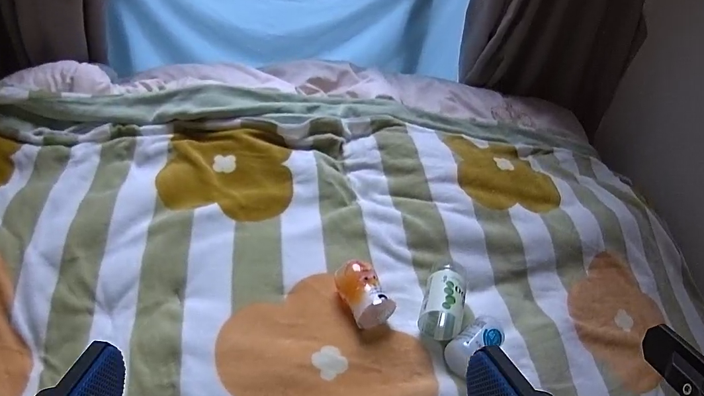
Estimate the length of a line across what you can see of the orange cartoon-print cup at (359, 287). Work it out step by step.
True size ≈ 9.6 cm
Edge pixels: (345, 264), (381, 323)
Apparent size = √((381 - 345)² + (323 - 264)²) = 69 px
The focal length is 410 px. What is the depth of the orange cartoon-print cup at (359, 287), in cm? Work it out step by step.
Depth = focal length · true size / apparent size = 410 · 9.6 / 69 = 57.0 cm
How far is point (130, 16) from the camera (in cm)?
100.3
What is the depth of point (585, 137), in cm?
101.4
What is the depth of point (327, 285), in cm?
59.2
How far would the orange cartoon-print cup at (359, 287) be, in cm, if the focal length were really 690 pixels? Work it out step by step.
Depth = focal length · true size / apparent size = 690 · 9.6 / 69 = 96.0 cm
